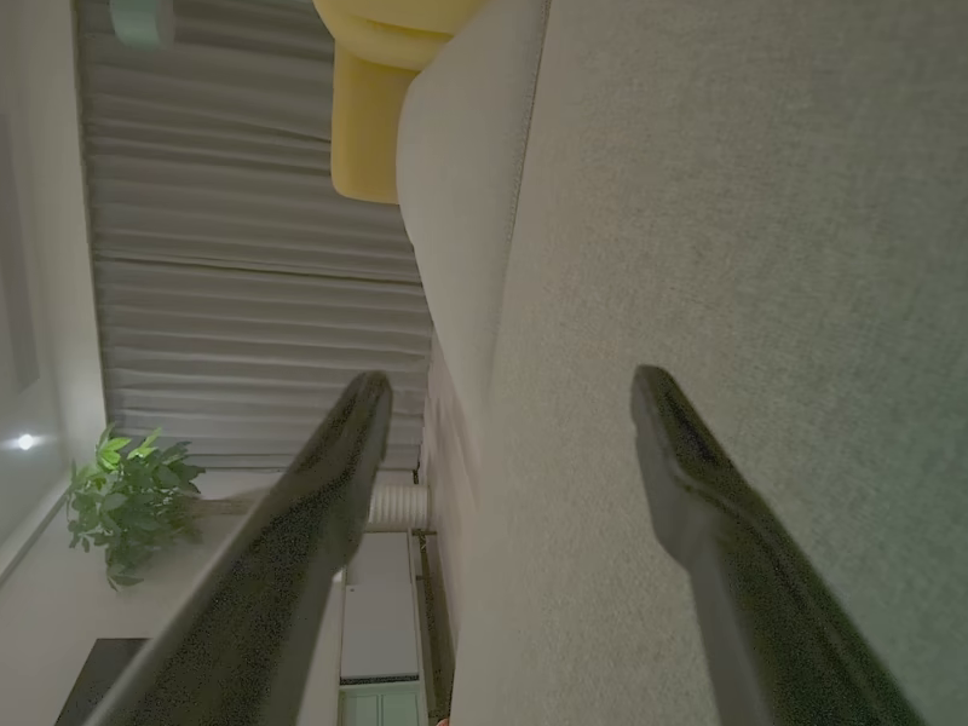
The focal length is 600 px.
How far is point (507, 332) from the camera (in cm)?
40.6
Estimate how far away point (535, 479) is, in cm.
30.4
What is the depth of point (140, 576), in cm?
321.0
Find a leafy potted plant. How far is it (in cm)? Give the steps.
Location: (126, 497)
Opposite edges: (85, 549), (185, 446)
Size in the image = √((185 - 85)² + (549 - 446)²) = 144 px
Real size ≈ 77.9 cm
Distance = focal length × real size / size in the image = 600 × 77.9 / 144 = 324.6 cm
